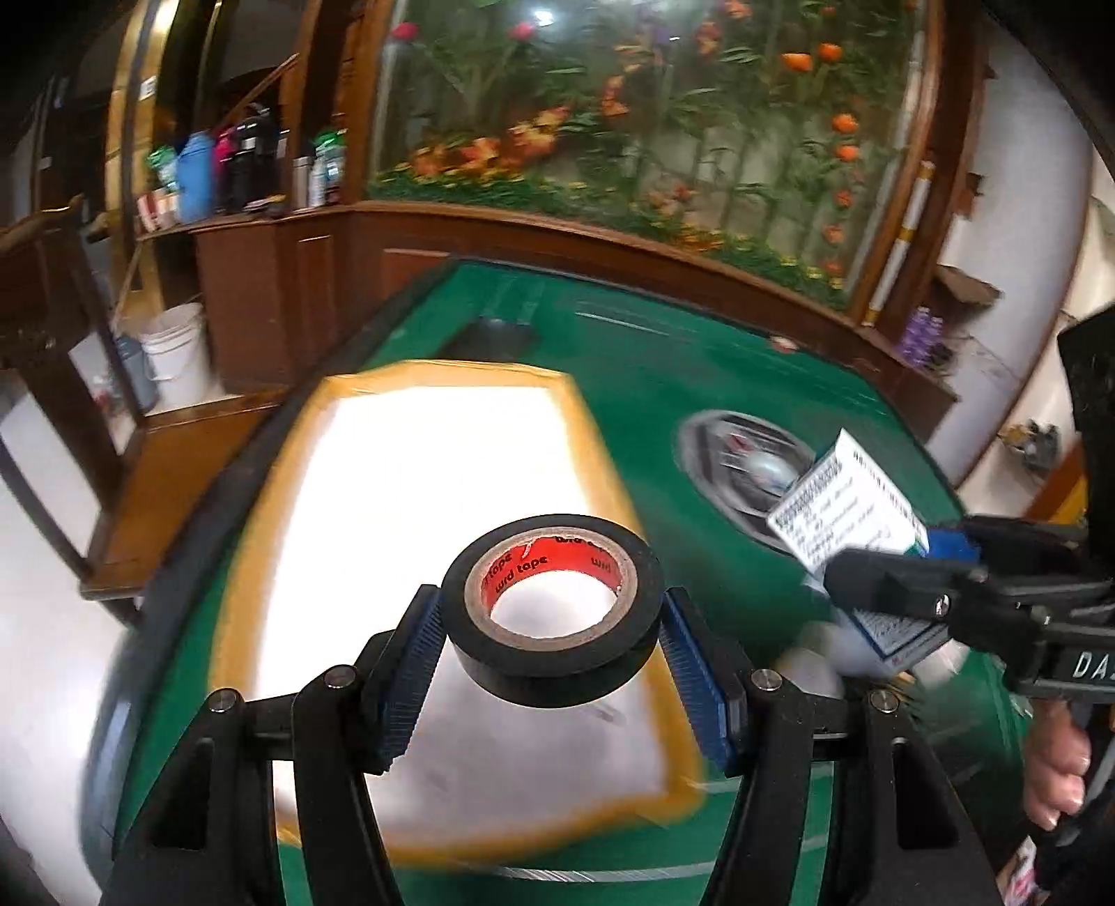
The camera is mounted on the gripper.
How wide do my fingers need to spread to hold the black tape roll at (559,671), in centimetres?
5.6
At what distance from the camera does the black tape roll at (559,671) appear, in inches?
3.5
